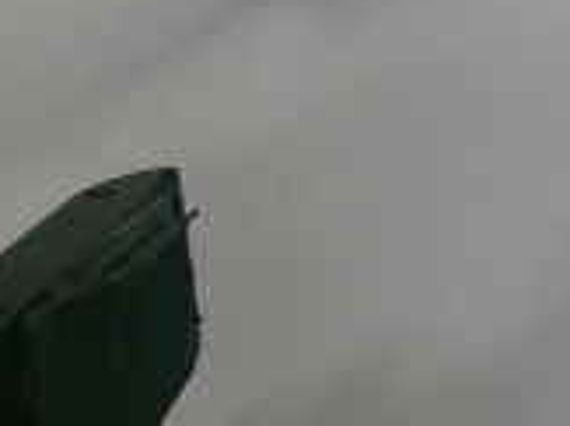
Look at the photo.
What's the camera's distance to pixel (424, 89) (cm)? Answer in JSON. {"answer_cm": 17.1}
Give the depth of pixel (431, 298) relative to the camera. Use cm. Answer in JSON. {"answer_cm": 14.2}
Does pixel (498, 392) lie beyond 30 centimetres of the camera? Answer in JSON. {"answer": false}
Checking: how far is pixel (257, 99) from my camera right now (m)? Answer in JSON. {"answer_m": 0.173}
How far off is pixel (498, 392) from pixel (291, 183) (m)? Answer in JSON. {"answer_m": 0.060}
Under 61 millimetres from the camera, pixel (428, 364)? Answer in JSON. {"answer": false}
